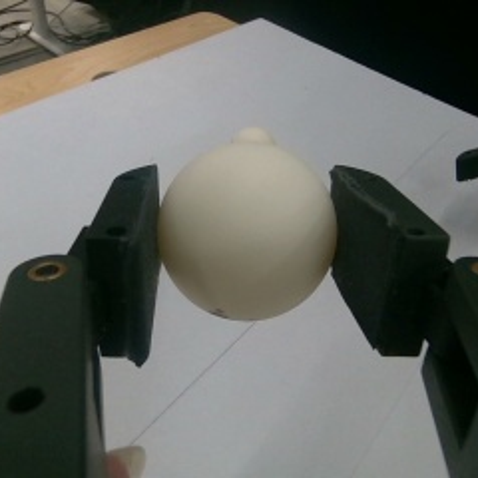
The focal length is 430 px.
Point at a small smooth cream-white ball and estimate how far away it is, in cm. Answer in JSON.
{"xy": [247, 224], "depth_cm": 9.4}
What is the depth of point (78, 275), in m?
0.074
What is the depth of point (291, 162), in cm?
10.3
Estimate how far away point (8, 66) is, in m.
1.754
